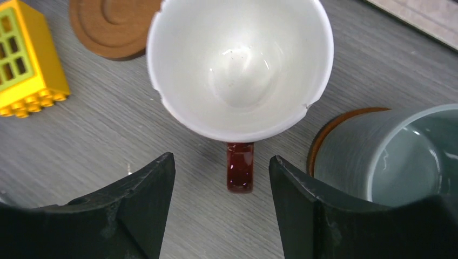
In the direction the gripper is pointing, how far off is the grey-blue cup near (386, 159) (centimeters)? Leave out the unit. 3.1
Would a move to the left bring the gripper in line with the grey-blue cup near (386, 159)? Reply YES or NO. NO.
